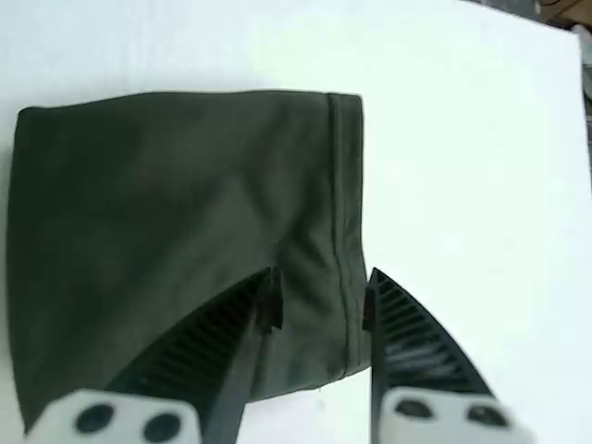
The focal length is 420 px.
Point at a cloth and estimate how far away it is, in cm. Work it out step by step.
Location: (151, 199)
Endpoints: (8, 262), (361, 252)
Size in pixels = sqrt((361 - 8)^2 + (262 - 252)^2) = 353 px
Real size: about 16.3 cm
Depth = focal length * real size / size in pixels = 420 * 16.3 / 353 = 19.4 cm
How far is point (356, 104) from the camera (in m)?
0.219
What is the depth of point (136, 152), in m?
0.194
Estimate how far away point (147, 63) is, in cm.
25.6
